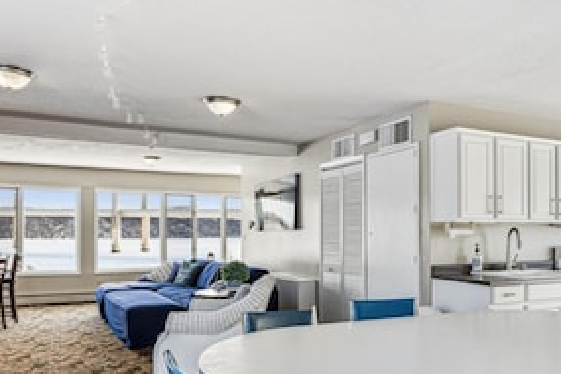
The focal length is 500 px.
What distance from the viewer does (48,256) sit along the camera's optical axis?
9277mm

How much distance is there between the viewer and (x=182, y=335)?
3.81 m

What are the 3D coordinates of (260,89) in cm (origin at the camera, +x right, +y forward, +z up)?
(-15, 444, 81)

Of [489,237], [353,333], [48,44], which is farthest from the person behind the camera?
[489,237]

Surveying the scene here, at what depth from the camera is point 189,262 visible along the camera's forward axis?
7567mm

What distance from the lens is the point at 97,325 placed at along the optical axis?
6.94m

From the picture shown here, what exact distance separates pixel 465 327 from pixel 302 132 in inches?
160

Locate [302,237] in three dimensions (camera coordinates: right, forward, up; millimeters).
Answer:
(325, 6763, -728)

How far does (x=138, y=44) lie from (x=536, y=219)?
12.5 feet

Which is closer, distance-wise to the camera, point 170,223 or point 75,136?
point 75,136

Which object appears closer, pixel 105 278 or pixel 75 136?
pixel 75 136

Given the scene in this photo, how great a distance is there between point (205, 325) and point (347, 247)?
90.0 inches

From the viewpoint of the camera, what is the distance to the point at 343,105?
16.0 feet

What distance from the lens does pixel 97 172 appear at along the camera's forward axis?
377 inches

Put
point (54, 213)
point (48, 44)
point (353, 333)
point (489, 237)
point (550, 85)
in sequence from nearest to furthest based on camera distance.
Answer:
point (353, 333) < point (48, 44) < point (550, 85) < point (489, 237) < point (54, 213)

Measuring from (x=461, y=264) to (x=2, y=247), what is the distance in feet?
25.8

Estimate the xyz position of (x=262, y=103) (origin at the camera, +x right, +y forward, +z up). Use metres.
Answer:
(-0.14, 4.89, 0.76)

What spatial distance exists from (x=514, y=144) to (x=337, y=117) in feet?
5.87

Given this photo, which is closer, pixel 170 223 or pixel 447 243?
pixel 447 243

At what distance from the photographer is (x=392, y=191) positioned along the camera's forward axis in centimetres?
503

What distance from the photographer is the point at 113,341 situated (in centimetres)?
592

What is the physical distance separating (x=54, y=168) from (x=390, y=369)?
29.0 ft

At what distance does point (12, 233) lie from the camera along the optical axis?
9034 mm
